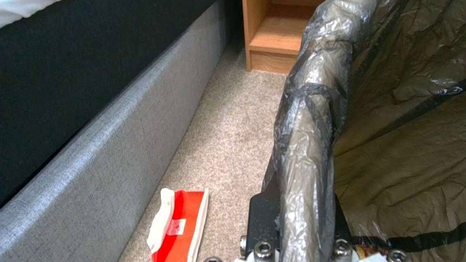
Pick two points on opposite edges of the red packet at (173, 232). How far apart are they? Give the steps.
Real size: about 10.1 cm
Edges: (151, 227), (200, 238)
Size in the image = sqrt((200 - 151)^2 + (238 - 227)^2) = 50 px
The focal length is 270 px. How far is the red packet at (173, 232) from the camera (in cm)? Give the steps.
Distance = focal length * real size / size in the image = 270 * 10.1 / 50 = 54.5 cm
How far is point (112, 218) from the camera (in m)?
0.511
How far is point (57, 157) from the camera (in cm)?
43.4
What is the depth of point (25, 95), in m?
0.373
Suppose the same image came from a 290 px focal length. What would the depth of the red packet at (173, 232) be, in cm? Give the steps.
Distance = focal length * real size / size in the image = 290 * 10.1 / 50 = 58.6 cm
